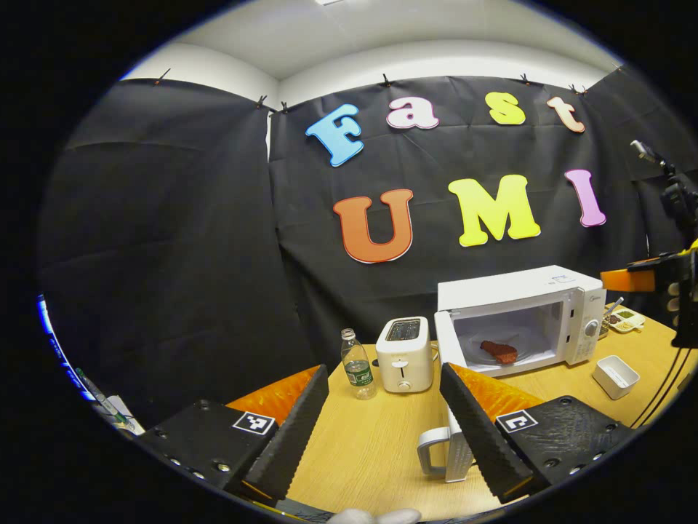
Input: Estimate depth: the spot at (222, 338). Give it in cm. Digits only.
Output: 63.2
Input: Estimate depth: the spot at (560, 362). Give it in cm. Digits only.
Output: 33.8
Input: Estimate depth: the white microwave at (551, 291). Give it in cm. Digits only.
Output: 33.3
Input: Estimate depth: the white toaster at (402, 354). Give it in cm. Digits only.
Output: 44.0
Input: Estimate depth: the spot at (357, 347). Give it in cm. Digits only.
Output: 46.1
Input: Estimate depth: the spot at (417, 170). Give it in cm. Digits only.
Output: 78.4
